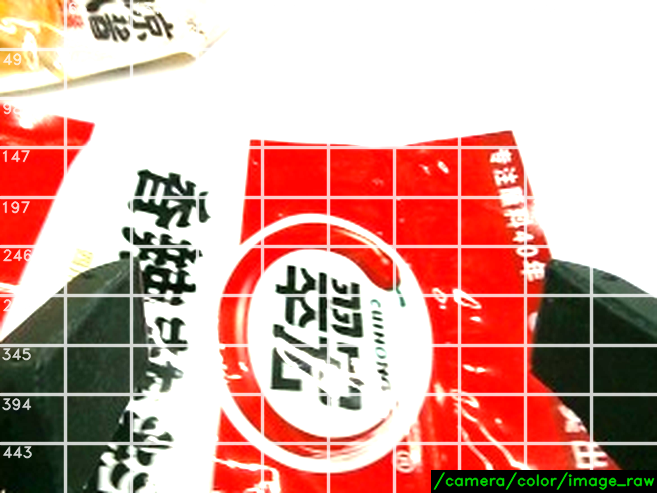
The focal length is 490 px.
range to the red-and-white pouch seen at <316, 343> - 5.6in
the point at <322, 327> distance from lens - 5.7in
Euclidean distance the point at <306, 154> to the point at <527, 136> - 4.0in
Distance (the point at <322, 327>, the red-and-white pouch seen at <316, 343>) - 0.2in
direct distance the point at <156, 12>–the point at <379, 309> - 6.7in
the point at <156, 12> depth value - 8.6in
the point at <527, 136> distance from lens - 8.7in
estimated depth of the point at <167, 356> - 5.2in
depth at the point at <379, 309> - 6.0in
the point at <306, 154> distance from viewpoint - 7.4in
